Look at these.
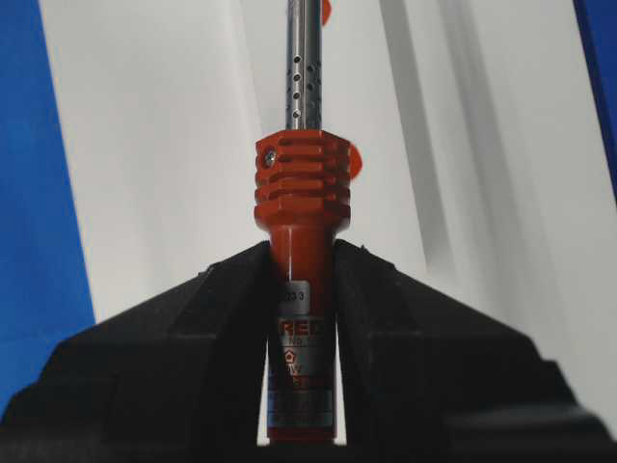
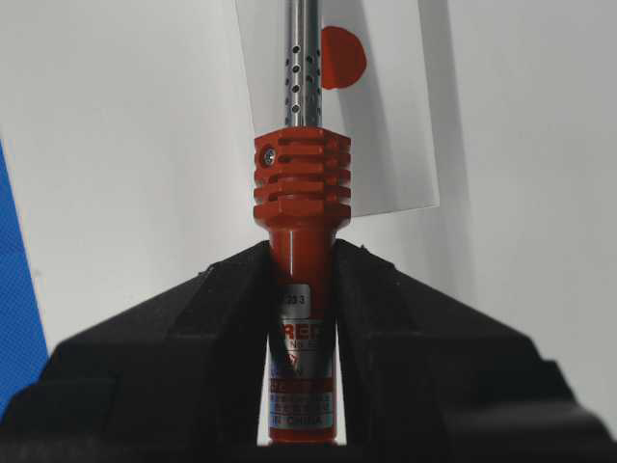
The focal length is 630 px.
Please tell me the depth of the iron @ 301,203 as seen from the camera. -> Somewhere near 14.6 cm.
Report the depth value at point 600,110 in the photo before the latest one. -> It's about 26.5 cm away.
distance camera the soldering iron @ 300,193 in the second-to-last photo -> Somewhere near 14.9 cm.
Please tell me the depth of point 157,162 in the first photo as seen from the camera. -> It's roughly 26.8 cm from the lens.
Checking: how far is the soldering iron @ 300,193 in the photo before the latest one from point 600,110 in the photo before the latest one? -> ~17.7 cm
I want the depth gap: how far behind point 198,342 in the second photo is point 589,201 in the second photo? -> Point 589,201 in the second photo is 13.7 cm farther back.
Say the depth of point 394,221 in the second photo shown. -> 21.6 cm.
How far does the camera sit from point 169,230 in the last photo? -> Its depth is about 21.5 cm.
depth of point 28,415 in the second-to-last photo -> It's 6.8 cm away.
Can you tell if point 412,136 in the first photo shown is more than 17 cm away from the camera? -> Yes
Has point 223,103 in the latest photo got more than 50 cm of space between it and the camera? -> No
